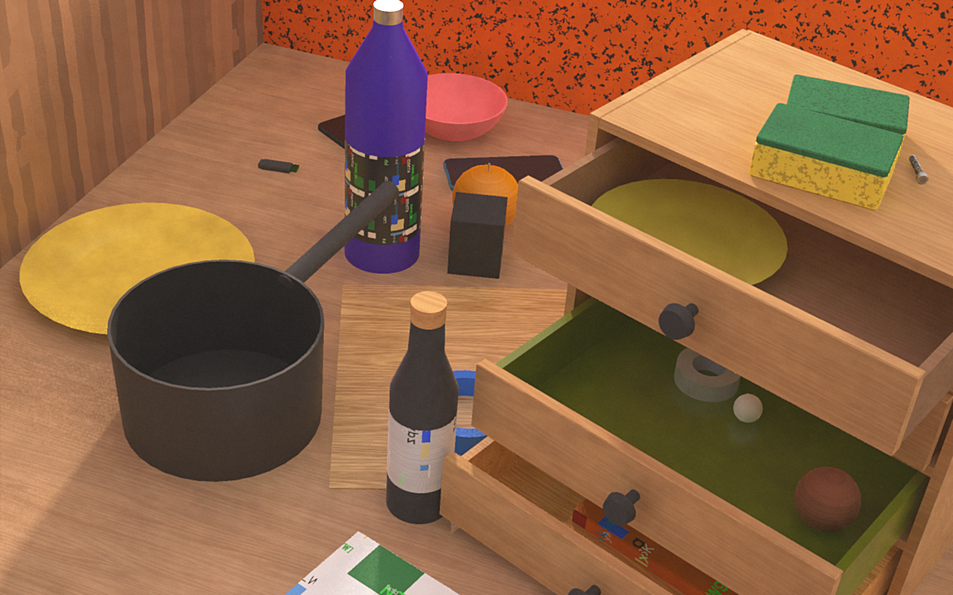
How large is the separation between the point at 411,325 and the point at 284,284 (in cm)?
25.8

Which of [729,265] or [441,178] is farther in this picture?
[441,178]

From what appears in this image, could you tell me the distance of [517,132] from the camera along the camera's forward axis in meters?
1.793

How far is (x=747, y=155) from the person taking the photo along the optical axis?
1077 millimetres

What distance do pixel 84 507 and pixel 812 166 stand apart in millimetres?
702

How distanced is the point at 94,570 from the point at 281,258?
49.0cm

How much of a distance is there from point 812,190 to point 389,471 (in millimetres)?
443

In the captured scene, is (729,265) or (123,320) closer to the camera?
(729,265)

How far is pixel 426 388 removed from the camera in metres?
1.110

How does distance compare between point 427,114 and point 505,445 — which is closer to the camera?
point 505,445

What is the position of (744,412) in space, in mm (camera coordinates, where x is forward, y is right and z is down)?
(1176, 240, 103)

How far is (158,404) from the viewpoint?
1.177 meters

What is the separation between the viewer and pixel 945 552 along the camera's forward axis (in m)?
1.214

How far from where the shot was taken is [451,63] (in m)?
1.874

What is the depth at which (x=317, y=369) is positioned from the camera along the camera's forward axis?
4.067 feet

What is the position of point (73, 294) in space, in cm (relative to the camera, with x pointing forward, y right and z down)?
(143.1, -43.8, -0.3)

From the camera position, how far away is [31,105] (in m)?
1.449
